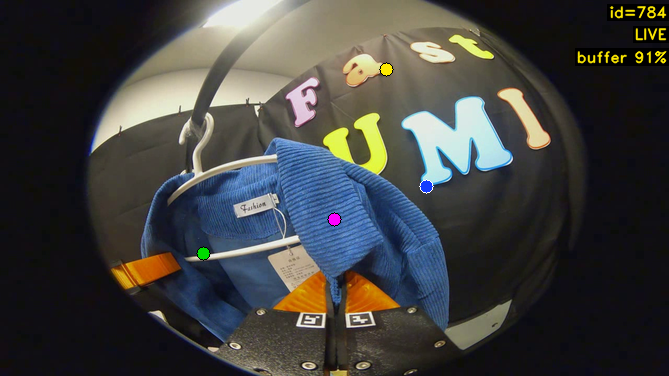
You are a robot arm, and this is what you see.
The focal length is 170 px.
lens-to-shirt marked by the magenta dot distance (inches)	4.5
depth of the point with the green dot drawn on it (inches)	5.2
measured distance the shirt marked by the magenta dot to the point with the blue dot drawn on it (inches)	21.2
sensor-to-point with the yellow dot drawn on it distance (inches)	21.0
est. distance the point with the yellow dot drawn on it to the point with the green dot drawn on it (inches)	35.2
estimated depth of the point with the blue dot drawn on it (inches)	21.3
